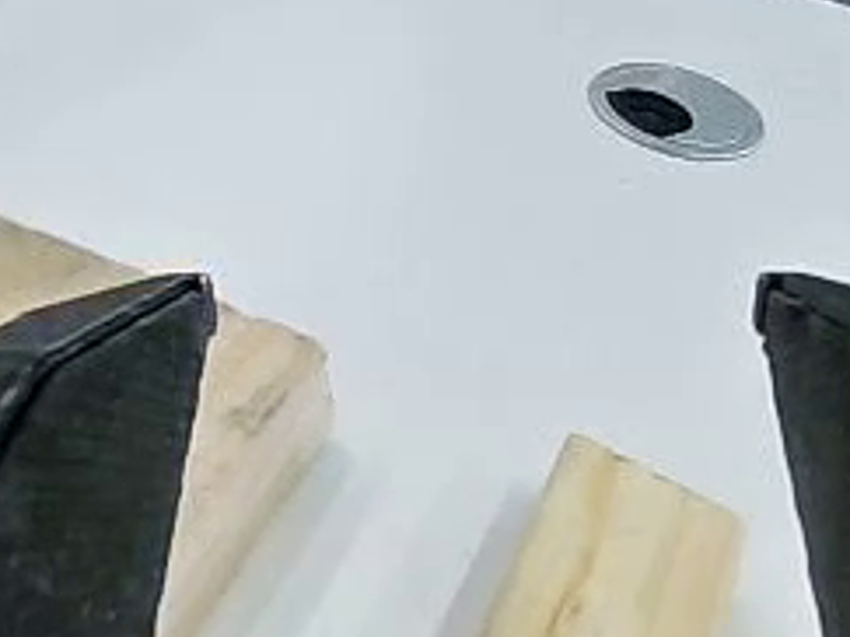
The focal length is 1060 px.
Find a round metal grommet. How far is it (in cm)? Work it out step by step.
Pixel: (683, 113)
Edge pixels: (593, 84), (759, 139)
Size in pixels = √((759 − 593)² + (139 − 84)²) = 175 px
Real size ≈ 5.7 cm
Distance from the camera = focal length × real size / size in pixels = 1060 × 5.7 / 175 = 34.5 cm
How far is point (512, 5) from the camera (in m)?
0.390
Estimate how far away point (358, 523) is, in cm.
20.1
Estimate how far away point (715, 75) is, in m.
0.372
